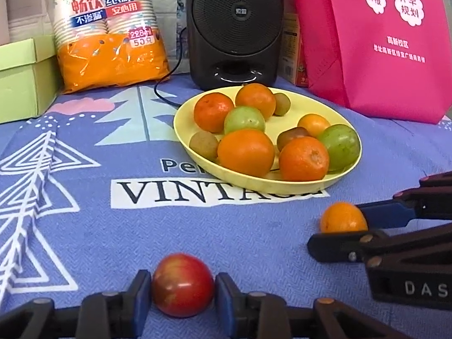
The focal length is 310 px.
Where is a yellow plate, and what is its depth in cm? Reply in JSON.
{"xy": [181, 122], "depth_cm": 29.4}
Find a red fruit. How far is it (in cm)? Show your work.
Location: (183, 291)
Opposite edges: (182, 253), (182, 317)
Size in pixels = 317 - 253 = 64 px
Actual size: about 3.1 cm
Depth = focal length * actual size / size in pixels = 310 * 3.1 / 64 = 15.0 cm
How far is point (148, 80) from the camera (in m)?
0.417
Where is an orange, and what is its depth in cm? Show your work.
Location: (244, 151)
Opposite edges: (219, 145), (274, 157)
Size in pixels = sqrt((274 - 219)^2 + (157 - 145)^2) = 56 px
Actual size: about 4.4 cm
Depth = focal length * actual size / size in pixels = 310 * 4.4 / 56 = 24.4 cm
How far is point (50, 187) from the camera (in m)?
0.229
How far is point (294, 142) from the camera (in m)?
0.227
